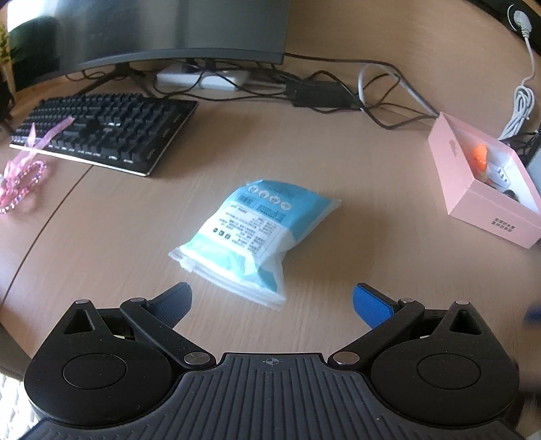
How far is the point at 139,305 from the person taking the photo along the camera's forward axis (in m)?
0.086

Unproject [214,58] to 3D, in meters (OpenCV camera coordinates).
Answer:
(-0.082, -0.240, 0.306)

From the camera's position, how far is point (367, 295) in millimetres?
116

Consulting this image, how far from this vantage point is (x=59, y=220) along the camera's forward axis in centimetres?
22.2

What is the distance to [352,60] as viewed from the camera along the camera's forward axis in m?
0.342

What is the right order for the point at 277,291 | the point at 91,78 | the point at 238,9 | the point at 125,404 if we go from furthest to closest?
the point at 91,78, the point at 238,9, the point at 277,291, the point at 125,404

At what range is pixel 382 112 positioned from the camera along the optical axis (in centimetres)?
42.1

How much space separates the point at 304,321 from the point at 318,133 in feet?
0.879

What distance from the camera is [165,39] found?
0.942 ft

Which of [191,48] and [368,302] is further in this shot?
[191,48]

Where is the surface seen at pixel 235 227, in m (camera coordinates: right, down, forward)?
(-0.026, 0.003, 0.187)

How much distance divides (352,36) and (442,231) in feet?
1.166

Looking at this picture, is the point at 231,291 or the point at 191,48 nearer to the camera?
the point at 231,291

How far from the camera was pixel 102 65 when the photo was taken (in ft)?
1.041

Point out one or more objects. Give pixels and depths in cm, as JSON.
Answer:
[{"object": "power strip", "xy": [202, 79], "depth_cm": 40.4}, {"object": "monitor", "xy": [176, 30], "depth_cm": 27.6}, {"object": "bench", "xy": [338, 152], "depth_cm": 32.6}, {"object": "open box", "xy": [487, 189], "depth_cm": 22.2}, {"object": "keyboard", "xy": [101, 132], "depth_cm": 27.0}, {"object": "sealed packet", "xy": [250, 233], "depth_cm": 18.2}]

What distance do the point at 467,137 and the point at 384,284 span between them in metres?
0.355

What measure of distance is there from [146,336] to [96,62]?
0.498m

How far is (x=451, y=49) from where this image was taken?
0.939 feet
